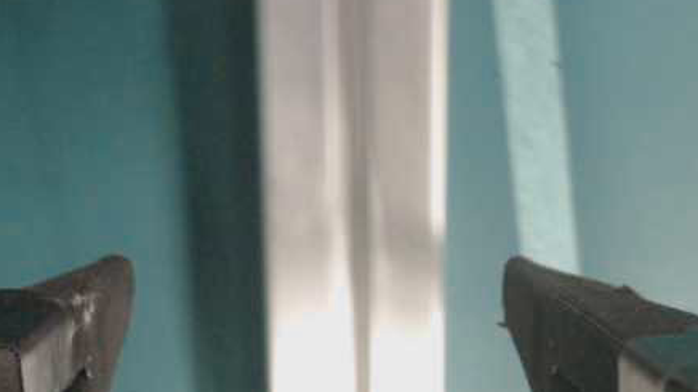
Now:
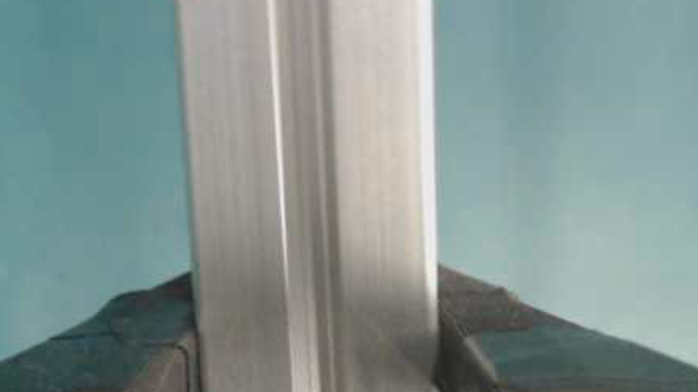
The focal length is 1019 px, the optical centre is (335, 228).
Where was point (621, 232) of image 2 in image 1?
out of view
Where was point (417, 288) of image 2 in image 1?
moved
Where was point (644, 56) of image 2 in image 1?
out of view
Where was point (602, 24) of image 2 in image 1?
out of view
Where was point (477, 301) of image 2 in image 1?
on the gripper
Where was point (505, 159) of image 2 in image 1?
out of view
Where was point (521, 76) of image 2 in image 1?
out of view
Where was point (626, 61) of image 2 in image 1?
out of view
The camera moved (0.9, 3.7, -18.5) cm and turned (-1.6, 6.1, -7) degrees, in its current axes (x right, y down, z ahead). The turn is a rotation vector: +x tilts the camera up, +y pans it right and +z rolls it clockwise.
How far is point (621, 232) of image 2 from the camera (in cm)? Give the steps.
Match in image 1: out of view, so can't triangulate
Estimated depth ≈ 43.0 cm
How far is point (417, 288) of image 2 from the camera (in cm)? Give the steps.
Match in image 1: it moved, so can't triangulate
Estimated depth ≈ 12.0 cm
